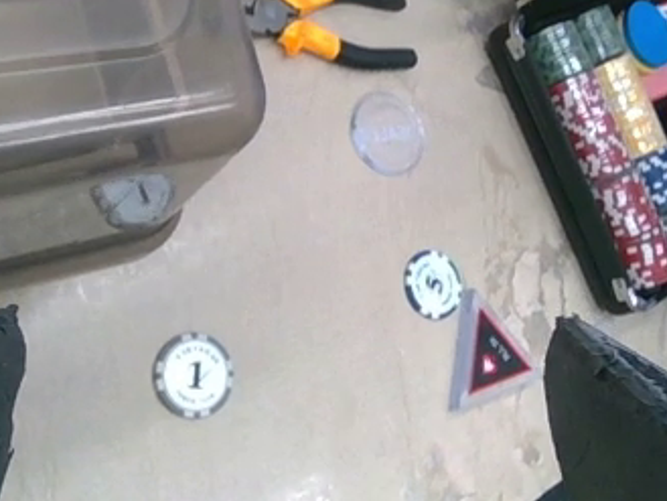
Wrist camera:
Distance between pixel 303,437 and pixel 290,291 please
Answer in metres. Roughly is fine. Return JSON.
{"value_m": 0.07}
Give me the difference in range between pixel 495,114 and pixel 280,254, the first being farther. Answer in metres. Roughly is fine. Return JSON.
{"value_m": 0.11}
Now find how far pixel 280,254 is from pixel 495,114. Answer in metres. Roughly is fine. Return JSON.
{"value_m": 0.19}
